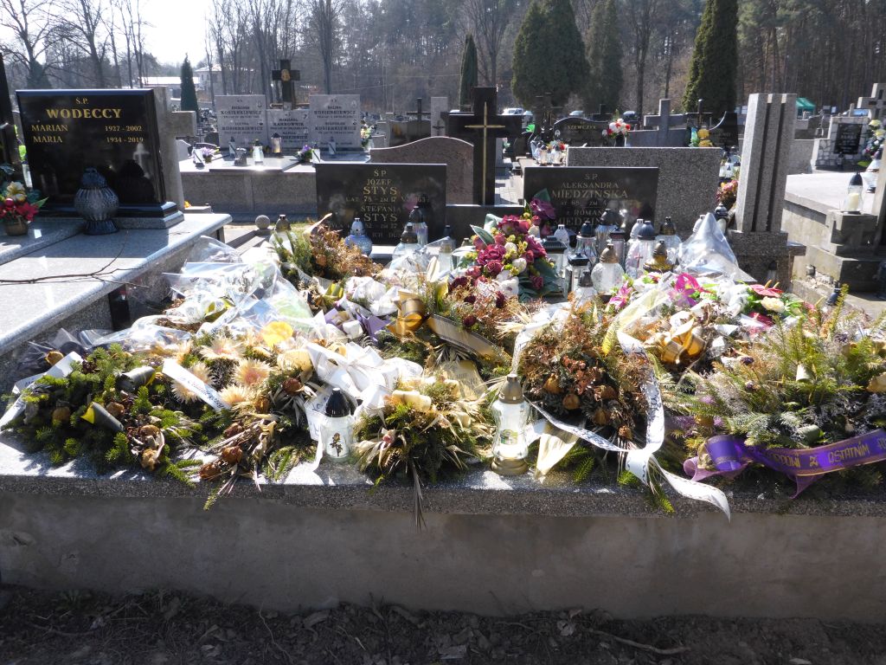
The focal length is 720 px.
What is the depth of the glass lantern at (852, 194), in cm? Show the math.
Edge pixels: (858, 171), (851, 212)
Actual size: about 26.2 cm
Apparent size = sqrt((858 - 851)^2 + (212 - 171)^2) = 42 px
Distance = focal length * actual size / apparent size = 720 * 26.2 / 42 = 449.1 cm
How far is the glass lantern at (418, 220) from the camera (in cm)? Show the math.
Edge pixels: (419, 196), (421, 245)
Actual size: about 27.5 cm
Apparent size = sqrt((421 - 419)^2 + (245 - 196)^2) = 49 px
Distance = focal length * actual size / apparent size = 720 * 27.5 / 49 = 404.1 cm
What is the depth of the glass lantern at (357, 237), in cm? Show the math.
Edge pixels: (346, 236), (372, 251)
Actual size: about 17.0 cm
Apparent size = sqrt((372 - 346)^2 + (251 - 236)^2) = 30 px
Distance = focal length * actual size / apparent size = 720 * 17.0 / 30 = 408.0 cm
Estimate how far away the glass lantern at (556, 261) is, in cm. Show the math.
Edge pixels: (544, 238), (563, 280)
Actual size: about 22.8 cm
Apparent size = sqrt((563 - 544)^2 + (280 - 238)^2) = 46 px
Distance = focal length * actual size / apparent size = 720 * 22.8 / 46 = 356.9 cm
